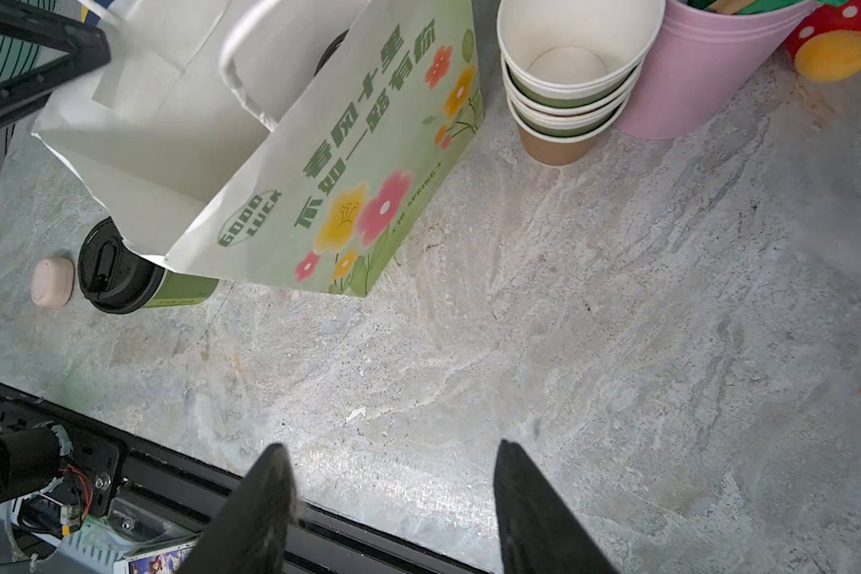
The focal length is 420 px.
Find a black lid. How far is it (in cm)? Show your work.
Pixel: (117, 277)
Endpoints: (83, 243), (145, 304)
Apparent size = √((145 − 83)² + (304 − 243)²) = 87 px
Actual size ≈ 8.0 cm
Distance = focal length × actual size ÷ apparent size = 420 × 8.0 ÷ 87 = 38.6 cm
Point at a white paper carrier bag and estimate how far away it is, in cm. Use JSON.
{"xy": [246, 213], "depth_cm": 18.2}
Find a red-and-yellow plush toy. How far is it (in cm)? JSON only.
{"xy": [827, 42], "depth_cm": 30.4}
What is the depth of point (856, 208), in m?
0.323
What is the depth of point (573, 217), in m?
0.381
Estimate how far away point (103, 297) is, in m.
0.360
